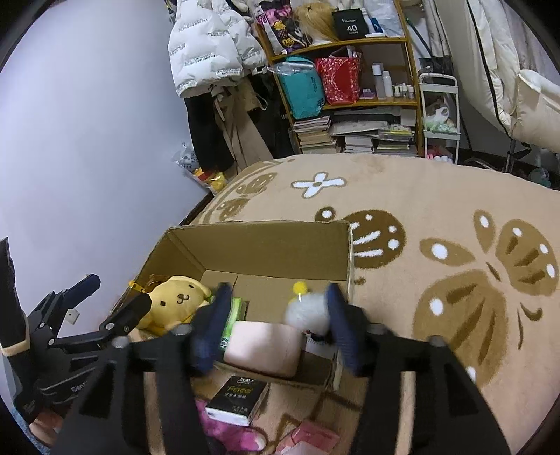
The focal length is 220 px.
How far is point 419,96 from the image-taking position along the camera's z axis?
2.225 feet

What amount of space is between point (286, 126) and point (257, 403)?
1236 millimetres

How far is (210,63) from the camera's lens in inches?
24.71

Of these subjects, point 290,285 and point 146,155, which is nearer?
point 290,285

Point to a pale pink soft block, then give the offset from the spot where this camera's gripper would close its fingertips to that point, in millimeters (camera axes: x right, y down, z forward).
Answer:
[263, 347], offset (-17, 74, 58)

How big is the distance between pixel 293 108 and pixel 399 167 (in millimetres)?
764

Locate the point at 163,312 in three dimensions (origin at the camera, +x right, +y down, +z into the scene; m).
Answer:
(-0.125, 0.087, 0.198)

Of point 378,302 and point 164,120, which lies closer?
point 378,302

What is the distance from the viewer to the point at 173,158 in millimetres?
1111

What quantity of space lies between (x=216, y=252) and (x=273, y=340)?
153 millimetres

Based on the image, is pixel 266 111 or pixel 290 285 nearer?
pixel 290 285

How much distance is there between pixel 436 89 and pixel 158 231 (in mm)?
1621

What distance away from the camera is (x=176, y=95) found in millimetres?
1011

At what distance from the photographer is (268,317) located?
0.263 meters

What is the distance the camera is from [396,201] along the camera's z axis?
33.7 centimetres

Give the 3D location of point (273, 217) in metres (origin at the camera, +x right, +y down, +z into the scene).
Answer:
(-0.010, -0.027, 0.398)

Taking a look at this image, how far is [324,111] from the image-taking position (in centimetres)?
98.2

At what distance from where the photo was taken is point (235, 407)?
0.153m
